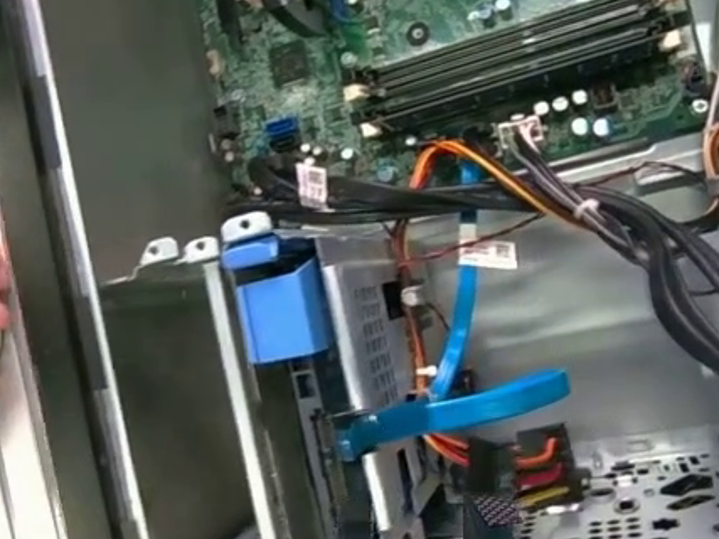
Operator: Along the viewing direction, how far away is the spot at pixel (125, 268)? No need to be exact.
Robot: The spot at pixel (125, 268) sits about 25 centimeters away.
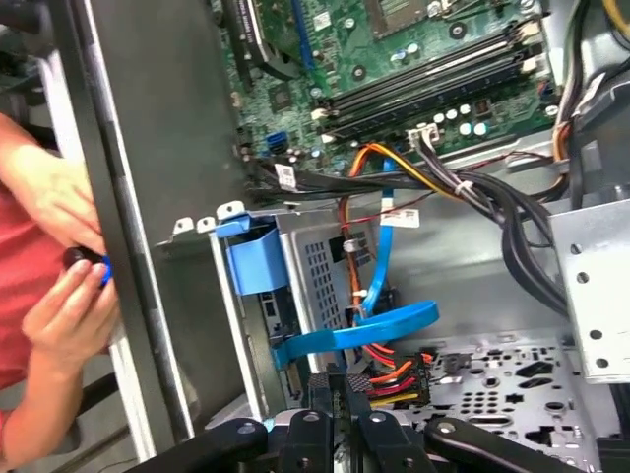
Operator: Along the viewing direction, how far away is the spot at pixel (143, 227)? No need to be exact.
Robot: The spot at pixel (143, 227) sits about 22 centimeters away.
